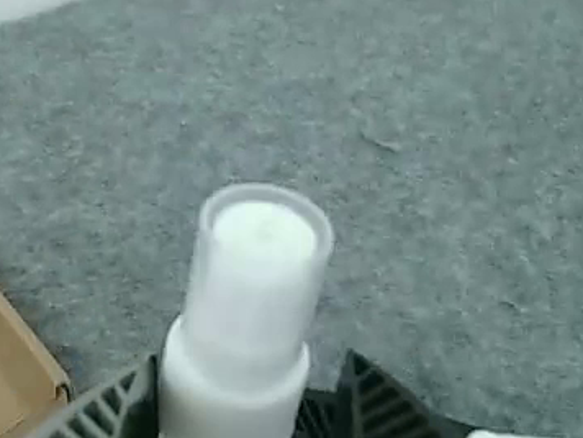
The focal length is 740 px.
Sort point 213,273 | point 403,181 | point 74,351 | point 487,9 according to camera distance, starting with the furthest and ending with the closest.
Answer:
point 487,9
point 403,181
point 74,351
point 213,273

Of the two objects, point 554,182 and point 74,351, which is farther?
point 554,182

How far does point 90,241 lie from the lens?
0.357 m

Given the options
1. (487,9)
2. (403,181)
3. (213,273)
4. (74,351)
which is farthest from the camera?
(487,9)

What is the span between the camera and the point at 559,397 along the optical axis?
13.39 inches

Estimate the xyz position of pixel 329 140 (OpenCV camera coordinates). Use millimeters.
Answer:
(22, -46, 441)

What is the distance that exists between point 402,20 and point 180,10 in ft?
0.523

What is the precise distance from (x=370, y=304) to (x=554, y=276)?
0.105m

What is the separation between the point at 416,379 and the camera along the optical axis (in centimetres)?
33.4

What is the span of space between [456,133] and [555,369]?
0.554 ft

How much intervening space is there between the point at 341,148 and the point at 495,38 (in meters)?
0.184

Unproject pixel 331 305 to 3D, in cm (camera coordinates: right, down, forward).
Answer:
(1.9, 4.2, 35.4)

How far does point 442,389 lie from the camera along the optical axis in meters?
0.332

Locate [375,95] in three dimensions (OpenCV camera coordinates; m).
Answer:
(0.053, -0.078, 0.480)

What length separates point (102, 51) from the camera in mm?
466

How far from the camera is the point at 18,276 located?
33.6 centimetres

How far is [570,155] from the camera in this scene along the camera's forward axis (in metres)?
0.470

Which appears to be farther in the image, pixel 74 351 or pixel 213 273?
pixel 74 351

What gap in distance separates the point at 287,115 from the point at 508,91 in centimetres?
15.8

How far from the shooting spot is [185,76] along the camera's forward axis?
0.462m

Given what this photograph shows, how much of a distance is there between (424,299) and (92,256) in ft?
0.538

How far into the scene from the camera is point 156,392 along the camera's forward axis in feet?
0.398

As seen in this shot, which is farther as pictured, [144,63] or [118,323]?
[144,63]
